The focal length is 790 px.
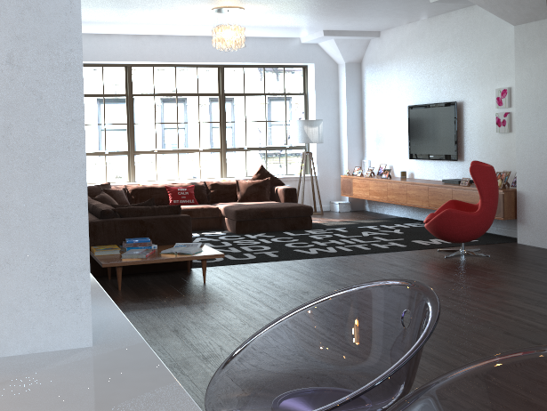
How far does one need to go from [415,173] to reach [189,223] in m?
5.01

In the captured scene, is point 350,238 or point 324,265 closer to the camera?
point 324,265

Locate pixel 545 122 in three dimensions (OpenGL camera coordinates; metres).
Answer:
(3.01, 0.92, -8.66)

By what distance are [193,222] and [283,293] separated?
15.3ft

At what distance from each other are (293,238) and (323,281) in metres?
2.94

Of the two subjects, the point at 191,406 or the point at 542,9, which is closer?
the point at 191,406

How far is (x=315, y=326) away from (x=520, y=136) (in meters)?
7.80

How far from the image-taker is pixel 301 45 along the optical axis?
13.4 m

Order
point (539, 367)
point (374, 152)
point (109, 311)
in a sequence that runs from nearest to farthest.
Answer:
point (539, 367) < point (109, 311) < point (374, 152)

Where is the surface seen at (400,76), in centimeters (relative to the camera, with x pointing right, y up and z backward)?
(199, 201, -1221)

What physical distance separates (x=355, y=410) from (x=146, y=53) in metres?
11.6

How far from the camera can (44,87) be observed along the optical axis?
1789 mm

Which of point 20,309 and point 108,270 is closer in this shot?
point 20,309

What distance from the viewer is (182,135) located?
13.2 metres

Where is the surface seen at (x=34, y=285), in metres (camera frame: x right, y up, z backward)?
(-0.54, -0.18, -1.82)

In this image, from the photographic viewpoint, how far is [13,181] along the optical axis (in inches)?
70.2

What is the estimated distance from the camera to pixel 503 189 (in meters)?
9.29

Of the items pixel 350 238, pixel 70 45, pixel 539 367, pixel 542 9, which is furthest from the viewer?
pixel 350 238

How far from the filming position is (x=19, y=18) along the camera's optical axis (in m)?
1.76

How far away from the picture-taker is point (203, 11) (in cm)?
1023

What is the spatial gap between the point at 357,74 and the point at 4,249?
476 inches

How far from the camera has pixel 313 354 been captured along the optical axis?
1.85 m

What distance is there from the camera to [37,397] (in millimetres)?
1519
